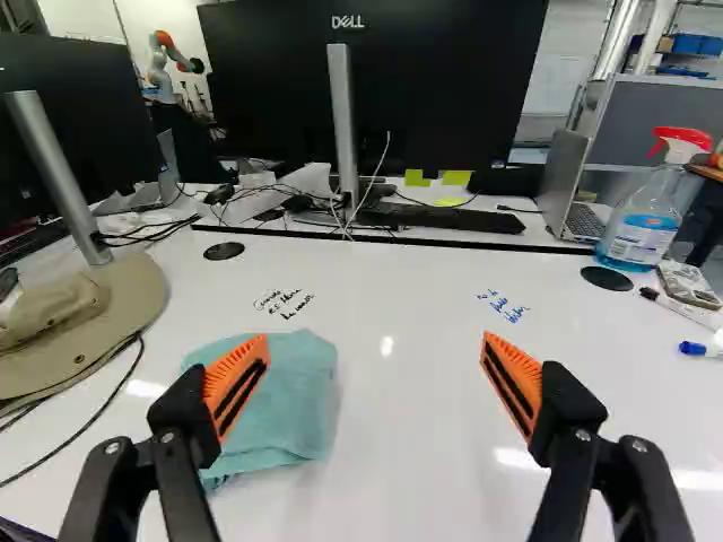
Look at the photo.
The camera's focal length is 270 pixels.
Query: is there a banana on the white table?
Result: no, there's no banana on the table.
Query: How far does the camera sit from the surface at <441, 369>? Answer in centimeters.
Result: 35.1 cm
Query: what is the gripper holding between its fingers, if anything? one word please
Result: nothing
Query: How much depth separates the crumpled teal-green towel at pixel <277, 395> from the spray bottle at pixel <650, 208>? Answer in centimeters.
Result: 23.0 cm
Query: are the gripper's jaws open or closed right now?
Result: wide open
